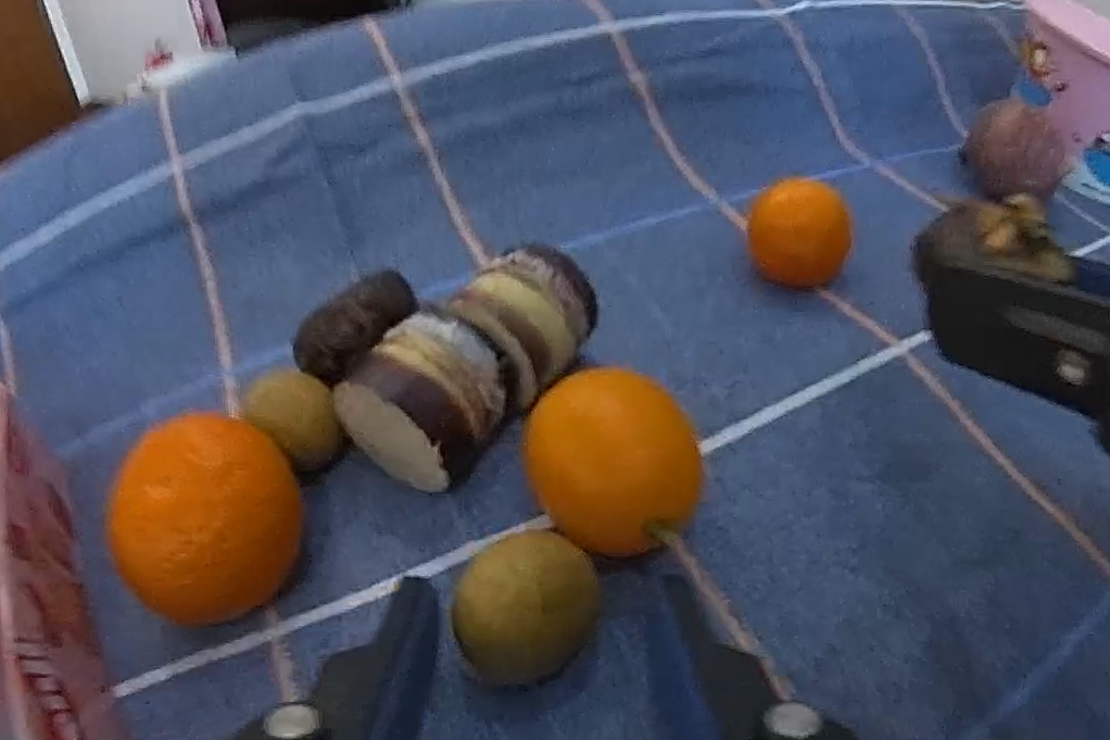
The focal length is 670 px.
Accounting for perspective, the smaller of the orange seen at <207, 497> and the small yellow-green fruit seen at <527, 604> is the small yellow-green fruit.
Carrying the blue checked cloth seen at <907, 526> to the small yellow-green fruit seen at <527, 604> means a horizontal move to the left in the frame.
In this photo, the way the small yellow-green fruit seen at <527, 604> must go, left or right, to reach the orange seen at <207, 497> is left.
